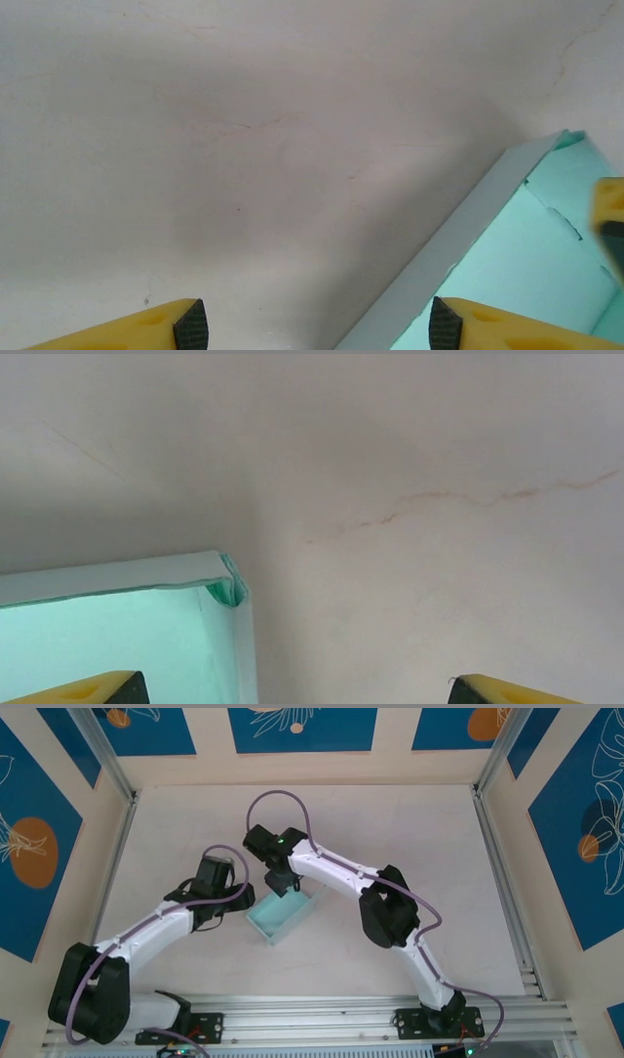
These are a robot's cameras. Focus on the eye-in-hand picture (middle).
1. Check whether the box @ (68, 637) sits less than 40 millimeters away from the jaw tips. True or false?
false
